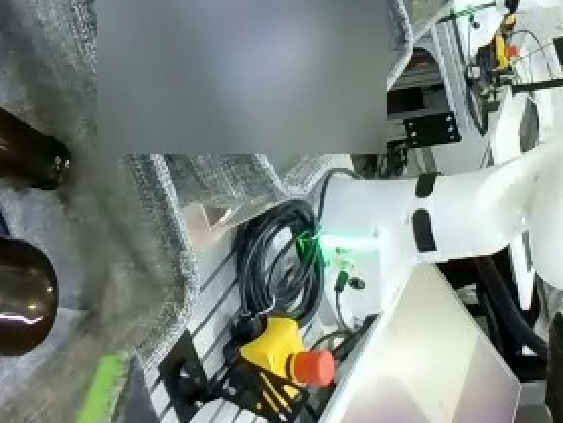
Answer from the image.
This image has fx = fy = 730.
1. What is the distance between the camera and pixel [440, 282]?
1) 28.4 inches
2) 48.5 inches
2
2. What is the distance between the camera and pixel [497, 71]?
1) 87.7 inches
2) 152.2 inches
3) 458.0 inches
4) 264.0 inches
1
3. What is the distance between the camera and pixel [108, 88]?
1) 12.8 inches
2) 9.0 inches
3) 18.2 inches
1
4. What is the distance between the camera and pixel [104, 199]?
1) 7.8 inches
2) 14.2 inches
2
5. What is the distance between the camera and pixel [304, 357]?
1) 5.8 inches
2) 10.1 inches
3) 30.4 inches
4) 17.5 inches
3
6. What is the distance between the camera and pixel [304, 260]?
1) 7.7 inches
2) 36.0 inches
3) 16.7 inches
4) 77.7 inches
2
